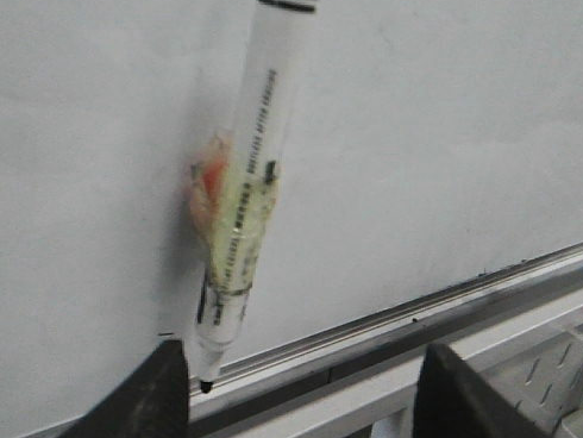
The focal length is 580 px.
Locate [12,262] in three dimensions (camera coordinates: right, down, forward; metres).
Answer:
(-0.074, 0.012, 0.160)

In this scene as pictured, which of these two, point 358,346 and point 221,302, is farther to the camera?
point 358,346

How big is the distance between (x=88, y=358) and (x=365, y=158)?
11.6cm

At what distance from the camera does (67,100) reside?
0.484 ft

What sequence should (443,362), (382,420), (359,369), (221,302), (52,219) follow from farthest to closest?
(382,420)
(359,369)
(221,302)
(52,219)
(443,362)

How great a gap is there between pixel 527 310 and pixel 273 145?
10.37 inches

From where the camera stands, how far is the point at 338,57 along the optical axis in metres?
0.186

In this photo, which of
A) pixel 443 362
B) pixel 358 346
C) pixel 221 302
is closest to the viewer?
pixel 443 362

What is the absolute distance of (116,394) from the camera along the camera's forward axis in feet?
0.290

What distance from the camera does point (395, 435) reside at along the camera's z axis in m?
0.323

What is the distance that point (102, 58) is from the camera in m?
0.147

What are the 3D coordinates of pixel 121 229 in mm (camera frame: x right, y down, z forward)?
(-49, 3, 172)

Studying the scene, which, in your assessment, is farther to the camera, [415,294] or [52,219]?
[415,294]

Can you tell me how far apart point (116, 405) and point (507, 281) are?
0.270m

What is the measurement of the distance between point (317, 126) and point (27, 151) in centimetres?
8.8

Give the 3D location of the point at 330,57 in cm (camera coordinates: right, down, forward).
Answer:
(1.2, -5.1, 18.4)

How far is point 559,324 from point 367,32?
0.900 feet

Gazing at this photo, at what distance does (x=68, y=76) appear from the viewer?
145mm

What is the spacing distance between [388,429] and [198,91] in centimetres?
23.1

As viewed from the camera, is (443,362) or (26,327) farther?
(26,327)

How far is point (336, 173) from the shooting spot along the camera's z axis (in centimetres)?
20.9

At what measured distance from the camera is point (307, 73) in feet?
0.597

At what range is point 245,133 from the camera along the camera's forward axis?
15.5 centimetres
